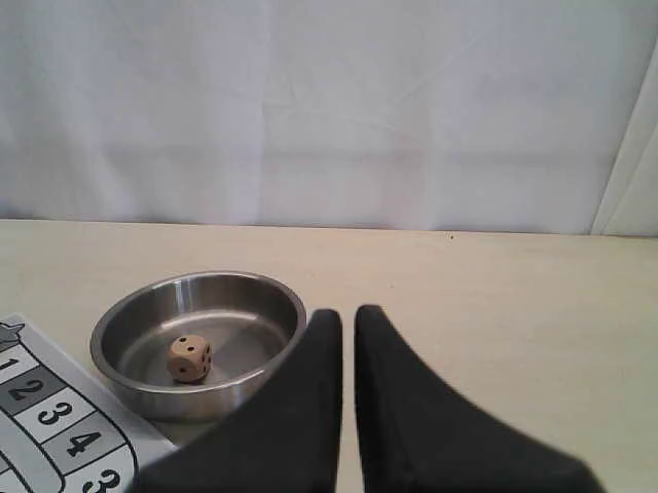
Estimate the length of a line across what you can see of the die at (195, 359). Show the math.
Real size ≈ 3.5 cm
Edge pixels: (169, 359), (211, 359)
Size in pixels = 211 - 169 = 42 px
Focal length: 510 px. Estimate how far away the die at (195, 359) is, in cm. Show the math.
Distance from the camera = focal length · real size / size in pixels = 510 · 3.5 / 42 = 42.5 cm
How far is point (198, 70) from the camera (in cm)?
63.6
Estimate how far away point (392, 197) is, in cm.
71.3
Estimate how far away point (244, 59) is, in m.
0.628
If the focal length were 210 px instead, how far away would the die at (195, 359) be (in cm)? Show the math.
Distance from the camera = focal length · real size / size in pixels = 210 · 3.5 / 42 = 17.5 cm
